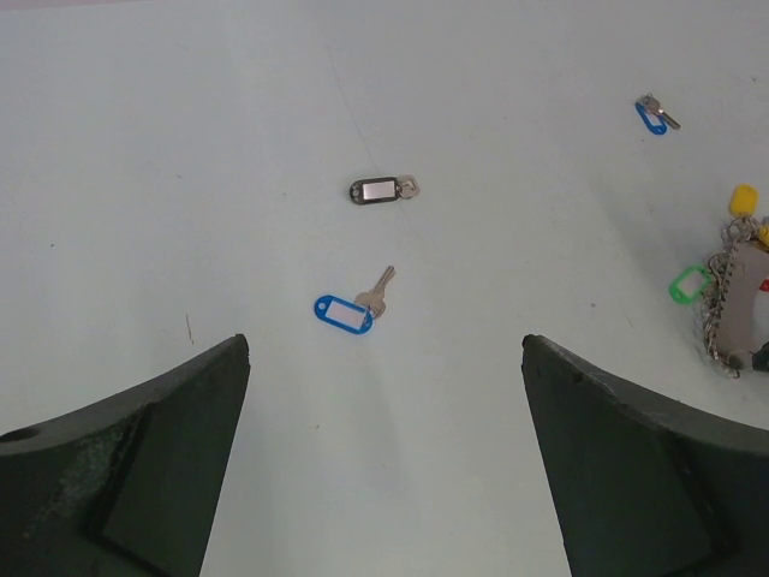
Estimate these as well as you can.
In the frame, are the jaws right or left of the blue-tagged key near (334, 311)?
Right
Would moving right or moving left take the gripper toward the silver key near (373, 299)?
Left
